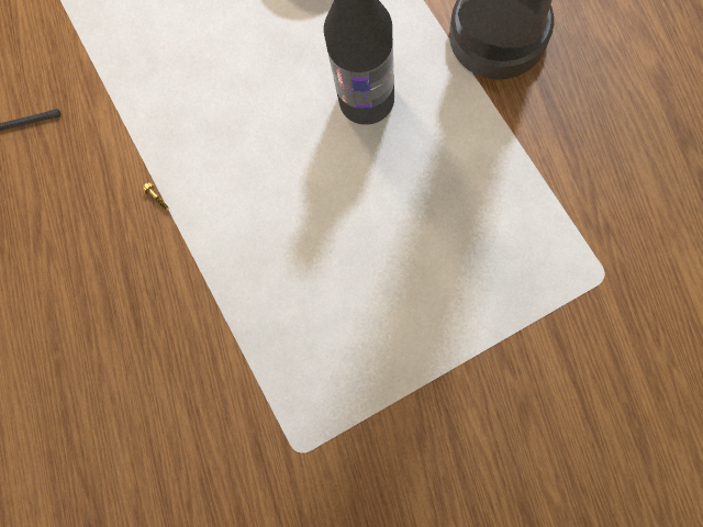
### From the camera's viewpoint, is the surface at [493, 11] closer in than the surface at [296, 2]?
Yes.

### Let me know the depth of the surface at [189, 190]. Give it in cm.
69.8

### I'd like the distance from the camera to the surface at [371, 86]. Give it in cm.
61.4

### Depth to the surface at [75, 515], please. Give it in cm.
64.0

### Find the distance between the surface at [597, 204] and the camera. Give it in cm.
66.2

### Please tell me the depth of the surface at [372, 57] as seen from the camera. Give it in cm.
56.6

